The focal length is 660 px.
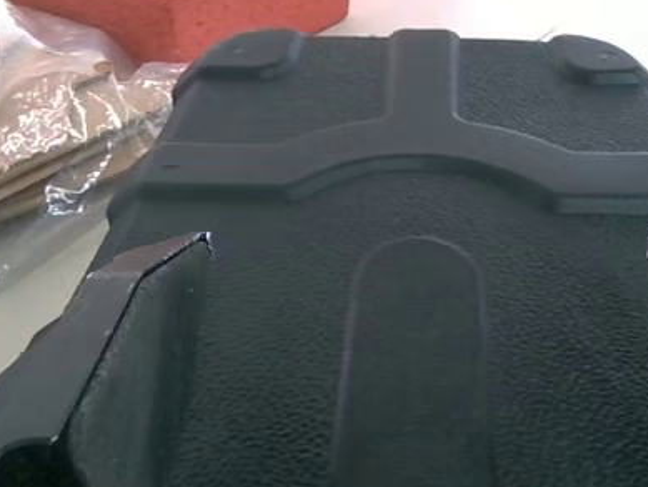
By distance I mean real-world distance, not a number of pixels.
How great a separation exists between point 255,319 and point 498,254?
1.86 inches

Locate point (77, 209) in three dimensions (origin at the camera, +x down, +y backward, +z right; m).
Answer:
(-0.011, -0.212, -0.077)

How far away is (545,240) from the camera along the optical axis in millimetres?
127

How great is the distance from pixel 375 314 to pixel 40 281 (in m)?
0.122

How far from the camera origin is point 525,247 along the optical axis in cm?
12.6

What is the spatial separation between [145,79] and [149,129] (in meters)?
0.023

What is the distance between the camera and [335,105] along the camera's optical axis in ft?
0.564

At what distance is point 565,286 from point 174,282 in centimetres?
7.0

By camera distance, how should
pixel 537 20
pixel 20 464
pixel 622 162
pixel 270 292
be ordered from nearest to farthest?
pixel 20 464, pixel 270 292, pixel 622 162, pixel 537 20

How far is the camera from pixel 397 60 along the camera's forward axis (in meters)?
0.187

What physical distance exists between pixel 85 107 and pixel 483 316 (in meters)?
0.154

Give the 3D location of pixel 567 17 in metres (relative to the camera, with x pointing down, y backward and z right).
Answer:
(-0.116, -0.326, 0.125)

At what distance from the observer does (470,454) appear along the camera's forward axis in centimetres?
9.5

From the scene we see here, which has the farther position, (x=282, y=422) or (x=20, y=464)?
(x=282, y=422)

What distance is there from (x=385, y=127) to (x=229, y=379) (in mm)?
78

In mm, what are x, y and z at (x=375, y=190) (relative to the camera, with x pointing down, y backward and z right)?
(-11, -143, 11)

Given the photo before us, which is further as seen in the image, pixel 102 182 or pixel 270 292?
pixel 102 182

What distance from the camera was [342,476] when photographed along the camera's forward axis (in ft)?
0.314

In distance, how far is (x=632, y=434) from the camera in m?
0.095

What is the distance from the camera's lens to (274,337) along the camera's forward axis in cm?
11.4

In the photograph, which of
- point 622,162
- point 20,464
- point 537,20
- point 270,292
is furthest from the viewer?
point 537,20

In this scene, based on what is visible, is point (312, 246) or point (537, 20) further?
point (537, 20)

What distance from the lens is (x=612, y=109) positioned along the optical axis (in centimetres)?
16.8
